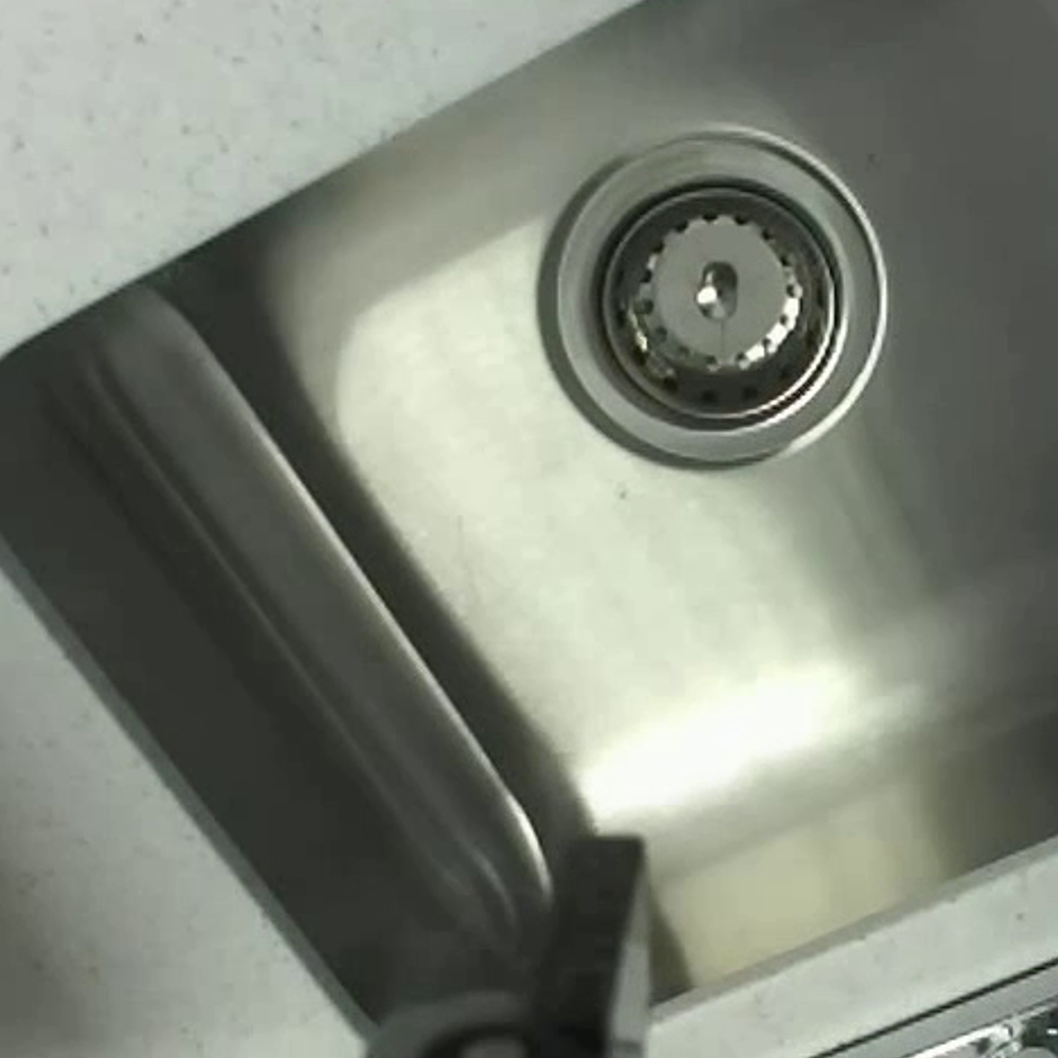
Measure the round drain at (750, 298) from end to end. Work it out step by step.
Physical span ≈ 11.9 cm
Endpoints: (548, 298), (882, 298)
Span in pixels = 882 − 548 = 334 px
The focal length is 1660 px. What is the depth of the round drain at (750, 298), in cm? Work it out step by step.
Depth = focal length × physical span ÷ span in pixels = 1660 × 11.9 ÷ 334 = 59.1 cm
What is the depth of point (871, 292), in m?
0.588
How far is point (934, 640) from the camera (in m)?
0.637
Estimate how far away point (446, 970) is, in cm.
59.8
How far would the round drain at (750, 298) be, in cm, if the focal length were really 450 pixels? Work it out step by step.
Depth = focal length × physical span ÷ span in pixels = 450 × 11.9 ÷ 334 = 16.0 cm
